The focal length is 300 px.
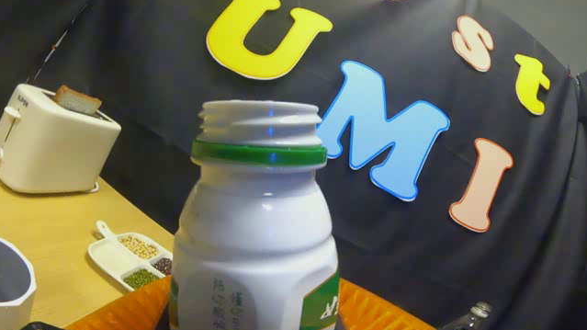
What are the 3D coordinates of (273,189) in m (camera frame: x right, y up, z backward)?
(-0.005, -0.008, -0.080)

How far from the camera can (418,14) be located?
696mm

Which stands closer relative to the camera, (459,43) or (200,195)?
(200,195)

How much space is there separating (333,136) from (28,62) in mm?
899

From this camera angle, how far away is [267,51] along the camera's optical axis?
688 millimetres

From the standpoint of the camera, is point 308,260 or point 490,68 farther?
point 490,68

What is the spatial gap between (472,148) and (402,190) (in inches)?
9.28

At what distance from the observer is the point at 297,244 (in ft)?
0.258

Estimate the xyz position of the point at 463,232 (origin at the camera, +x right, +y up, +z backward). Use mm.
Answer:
(437, -194, -663)

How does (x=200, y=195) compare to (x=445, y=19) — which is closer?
(x=200, y=195)

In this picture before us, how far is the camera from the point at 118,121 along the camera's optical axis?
679mm

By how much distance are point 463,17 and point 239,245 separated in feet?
3.179

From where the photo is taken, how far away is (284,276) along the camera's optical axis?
7.6cm

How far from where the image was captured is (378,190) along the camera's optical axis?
66.9cm

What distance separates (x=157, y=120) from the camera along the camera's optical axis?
0.678 metres

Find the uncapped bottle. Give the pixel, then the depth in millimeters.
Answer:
(254,256), 75 millimeters

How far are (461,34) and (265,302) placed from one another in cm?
91.9

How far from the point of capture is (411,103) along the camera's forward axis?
0.680 metres
